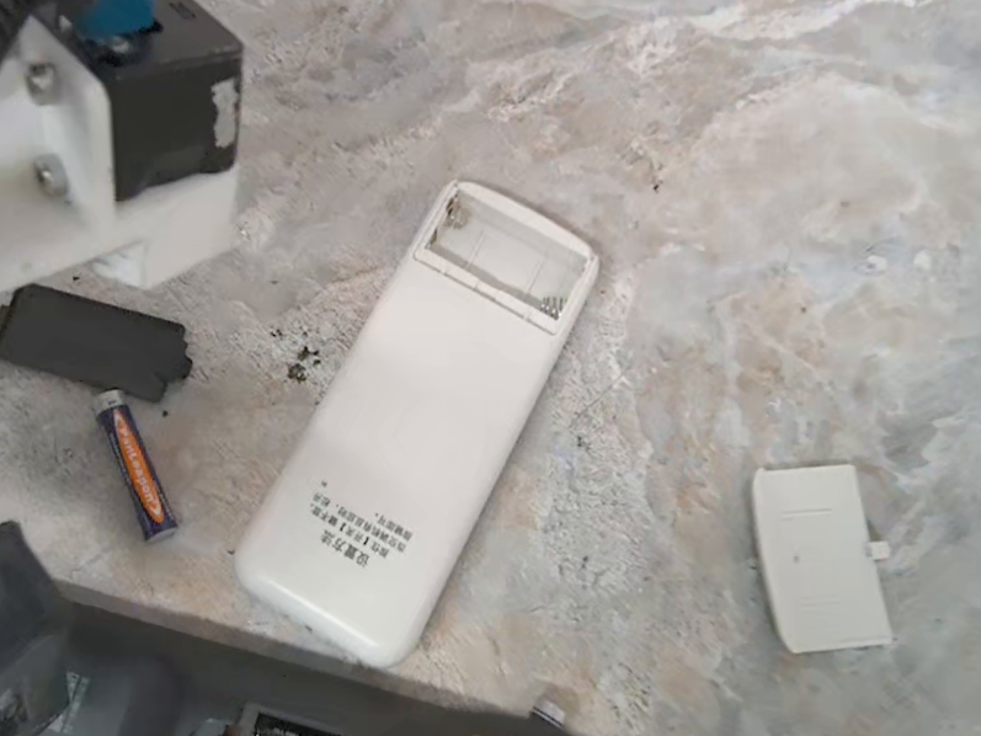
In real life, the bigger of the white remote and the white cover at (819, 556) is the white remote.
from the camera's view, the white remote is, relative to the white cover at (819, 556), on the left.
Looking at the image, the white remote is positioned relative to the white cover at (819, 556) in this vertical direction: up.
